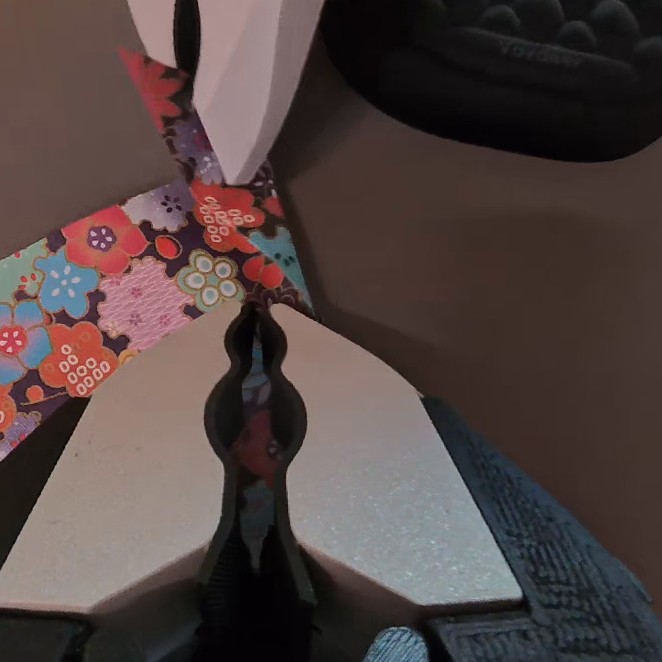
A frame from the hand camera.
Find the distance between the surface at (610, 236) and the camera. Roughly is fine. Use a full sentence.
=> The camera sees the surface at (610, 236) at a depth of 18 centimeters.
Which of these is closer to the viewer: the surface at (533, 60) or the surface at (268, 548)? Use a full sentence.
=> Of the surface at (533, 60) and the surface at (268, 548), the camera is closer to the surface at (268, 548).
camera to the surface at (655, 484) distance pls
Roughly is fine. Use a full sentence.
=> Looking through the camera, the surface at (655, 484) is about 16 centimeters away.
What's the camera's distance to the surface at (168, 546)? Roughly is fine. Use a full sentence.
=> The surface at (168, 546) appears at a camera distance of 7 centimeters.
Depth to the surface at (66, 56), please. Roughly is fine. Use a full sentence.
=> Seen from the camera, the surface at (66, 56) lies at a depth of 15 centimeters.
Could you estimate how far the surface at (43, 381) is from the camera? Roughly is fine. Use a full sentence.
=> In this image, the depth of the surface at (43, 381) is roughly 13 centimeters.
